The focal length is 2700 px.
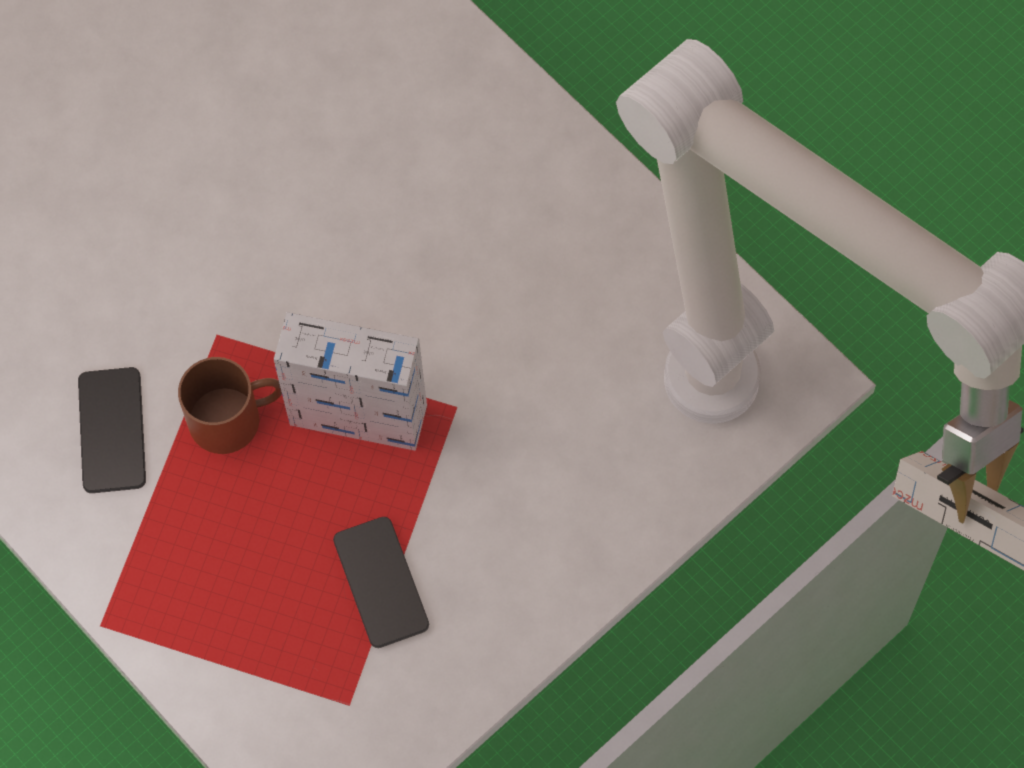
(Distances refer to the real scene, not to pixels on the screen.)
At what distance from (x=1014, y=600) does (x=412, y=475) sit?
3.482 ft

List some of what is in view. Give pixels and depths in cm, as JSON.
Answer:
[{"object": "mug", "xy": [222, 404], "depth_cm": 330.2}]

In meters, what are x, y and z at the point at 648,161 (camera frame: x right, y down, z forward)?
(0.210, -0.342, 4.154)

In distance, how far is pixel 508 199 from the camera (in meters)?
3.407

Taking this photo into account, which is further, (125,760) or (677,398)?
(125,760)

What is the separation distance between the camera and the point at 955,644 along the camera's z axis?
12.658ft

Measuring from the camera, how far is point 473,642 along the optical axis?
3.189m

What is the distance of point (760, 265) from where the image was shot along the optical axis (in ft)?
13.404

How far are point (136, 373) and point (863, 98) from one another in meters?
1.401

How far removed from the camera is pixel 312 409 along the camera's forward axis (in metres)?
3.225

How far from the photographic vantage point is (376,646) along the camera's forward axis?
3181 mm

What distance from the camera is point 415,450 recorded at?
327.9 centimetres

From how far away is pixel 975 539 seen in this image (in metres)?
2.897

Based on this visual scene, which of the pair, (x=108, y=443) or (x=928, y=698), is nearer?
(x=108, y=443)

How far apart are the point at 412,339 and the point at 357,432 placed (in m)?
0.206

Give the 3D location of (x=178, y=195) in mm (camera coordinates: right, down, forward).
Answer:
(-422, -238, 3415)

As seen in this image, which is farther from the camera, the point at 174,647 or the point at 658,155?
the point at 174,647

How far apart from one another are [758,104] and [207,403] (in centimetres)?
125.0
